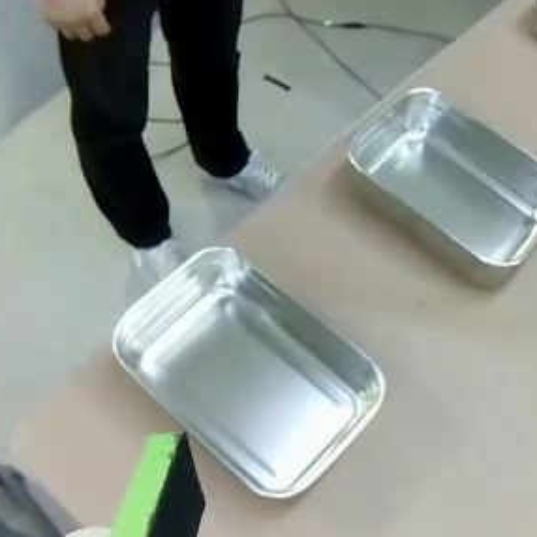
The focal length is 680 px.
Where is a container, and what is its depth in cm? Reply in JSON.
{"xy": [438, 171], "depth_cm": 65.5}
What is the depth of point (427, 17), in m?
2.116
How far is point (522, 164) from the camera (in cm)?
61.4
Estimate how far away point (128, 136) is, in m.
1.240
